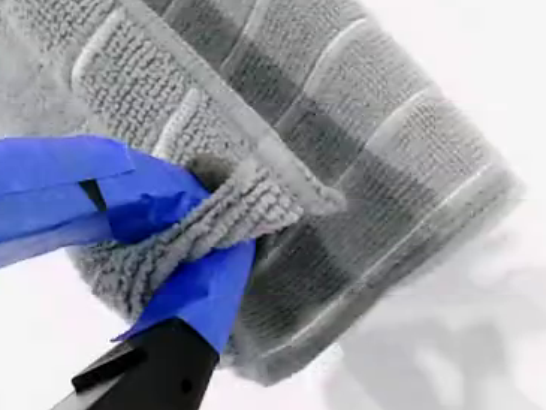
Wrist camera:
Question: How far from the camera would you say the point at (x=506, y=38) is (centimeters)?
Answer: 16.2cm.

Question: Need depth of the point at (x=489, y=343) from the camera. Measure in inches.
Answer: 7.6in.

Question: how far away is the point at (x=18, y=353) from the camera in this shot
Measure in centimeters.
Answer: 29.6cm.

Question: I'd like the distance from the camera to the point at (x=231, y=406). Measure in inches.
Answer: 9.8in.

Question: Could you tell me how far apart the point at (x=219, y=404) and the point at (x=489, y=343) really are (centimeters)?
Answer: 10.6cm.

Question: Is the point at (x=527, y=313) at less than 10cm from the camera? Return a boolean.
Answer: False

